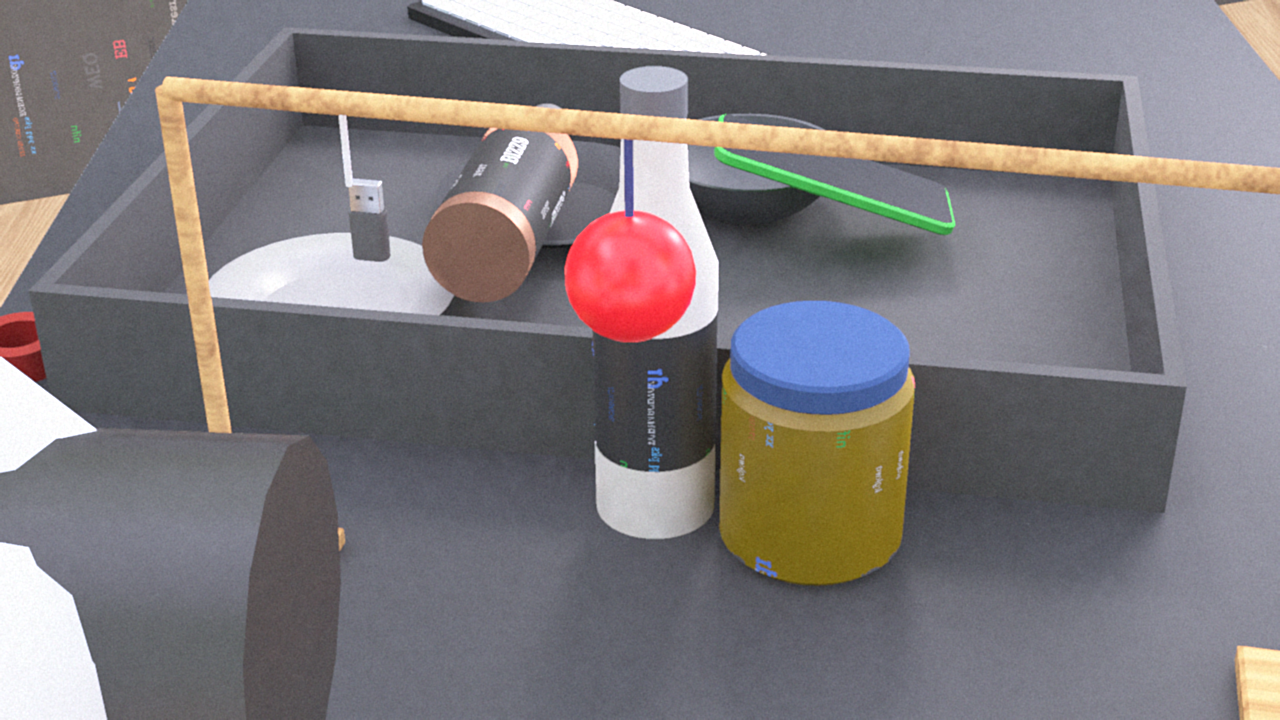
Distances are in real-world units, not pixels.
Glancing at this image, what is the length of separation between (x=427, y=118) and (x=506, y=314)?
16.65 inches

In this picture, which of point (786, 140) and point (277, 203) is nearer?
point (786, 140)

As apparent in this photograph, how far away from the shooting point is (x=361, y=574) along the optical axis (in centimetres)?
86.7

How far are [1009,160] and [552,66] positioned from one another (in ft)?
2.253

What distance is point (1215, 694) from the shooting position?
0.789 metres

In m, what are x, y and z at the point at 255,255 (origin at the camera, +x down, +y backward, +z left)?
(-0.065, -1.116, 0.239)

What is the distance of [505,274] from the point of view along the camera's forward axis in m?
1.036

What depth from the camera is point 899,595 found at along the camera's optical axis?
2.790ft

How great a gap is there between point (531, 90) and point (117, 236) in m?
0.350

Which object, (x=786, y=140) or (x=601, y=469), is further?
(x=601, y=469)

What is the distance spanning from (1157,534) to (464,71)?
61.8 cm

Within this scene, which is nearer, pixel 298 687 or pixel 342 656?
pixel 298 687

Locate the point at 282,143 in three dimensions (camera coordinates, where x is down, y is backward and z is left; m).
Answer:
(-0.155, -1.285, 0.256)

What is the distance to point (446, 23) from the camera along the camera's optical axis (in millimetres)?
1483

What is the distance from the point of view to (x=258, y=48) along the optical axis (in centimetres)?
146.6

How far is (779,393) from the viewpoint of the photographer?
805mm

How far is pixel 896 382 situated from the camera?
81.4 cm

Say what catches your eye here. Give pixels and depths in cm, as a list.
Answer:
- jar (815, 442): 80.8 cm
- plug (368, 221): 69.1 cm
